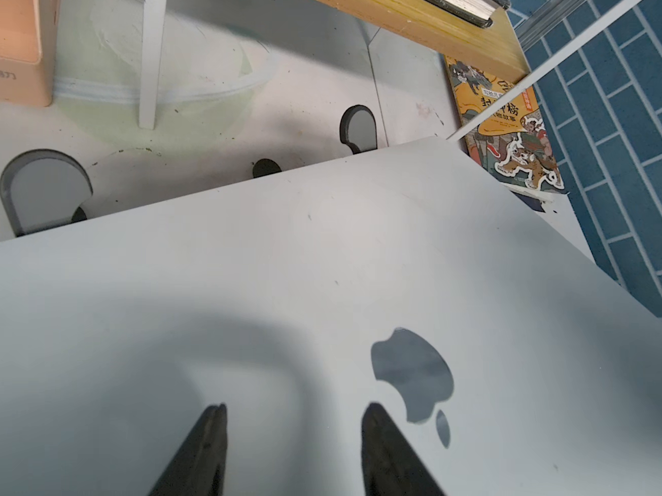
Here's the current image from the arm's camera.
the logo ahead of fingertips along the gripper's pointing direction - 3.1 centimeters.
